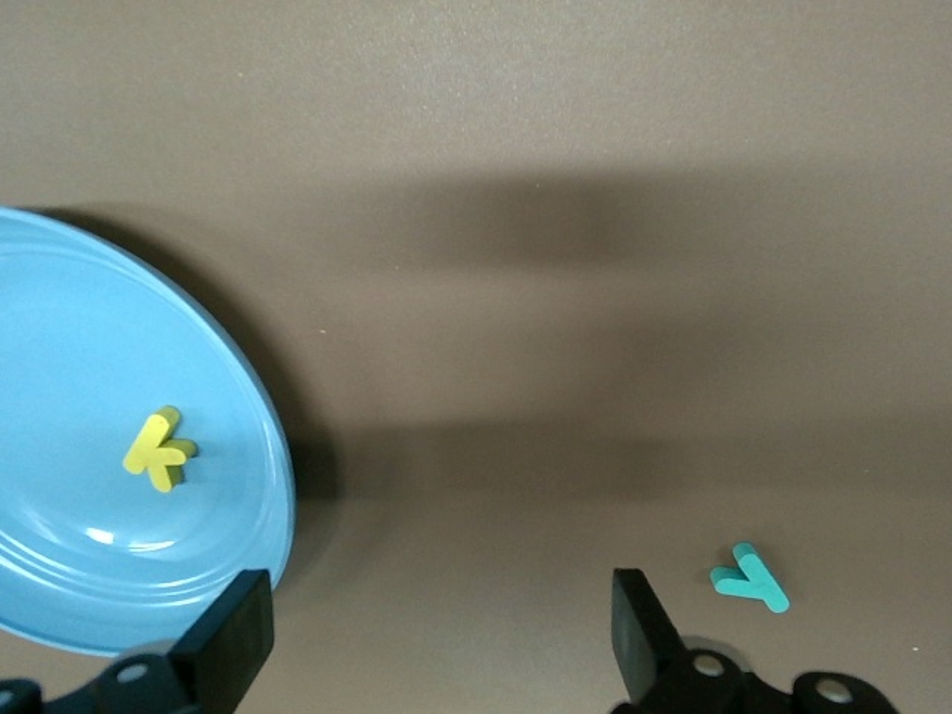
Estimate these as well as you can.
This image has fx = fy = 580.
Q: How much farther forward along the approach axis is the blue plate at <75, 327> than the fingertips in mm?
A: 62
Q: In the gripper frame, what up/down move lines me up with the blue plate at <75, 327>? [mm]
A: up by 71
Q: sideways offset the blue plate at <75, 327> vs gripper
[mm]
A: left by 146
